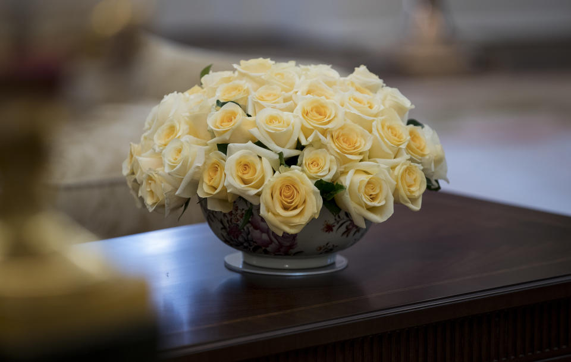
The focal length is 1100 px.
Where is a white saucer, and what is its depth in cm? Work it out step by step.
Position in the image: (248, 268)
Edge pixels: (224, 264), (343, 268)
Size in the image = √((343 - 224)² + (268 - 264)²) = 119 px
Real size ≈ 15.5 cm
Depth = focal length × real size / size in the image = 1100 × 15.5 / 119 = 143.3 cm
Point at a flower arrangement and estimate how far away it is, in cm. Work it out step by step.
Position in the image: (286, 146)
Edge pixels: (132, 144), (441, 146)
Size in the image = √((441 - 132)² + (146 - 144)²) = 309 px
Real size ≈ 37.6 cm
Depth = focal length × real size / size in the image = 1100 × 37.6 / 309 = 133.9 cm
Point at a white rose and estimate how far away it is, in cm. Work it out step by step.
Position in the image: (289, 201)
Edge pixels: (276, 233), (302, 172)
Size in the image = √((302 - 276)² + (233 - 172)²) = 66 px
Real size ≈ 7.7 cm
Depth = focal length × real size / size in the image = 1100 × 7.7 / 66 = 128.3 cm
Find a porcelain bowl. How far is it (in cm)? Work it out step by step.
Position in the image: (286, 245)
Edge pixels: (210, 227), (355, 242)
Size in the image = √((355 - 210)² + (242 - 227)²) = 146 px
Real size ≈ 18.3 cm
Depth = focal length × real size / size in the image = 1100 × 18.3 / 146 = 137.9 cm
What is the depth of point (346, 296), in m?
1.309
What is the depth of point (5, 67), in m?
0.715
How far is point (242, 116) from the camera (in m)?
1.327
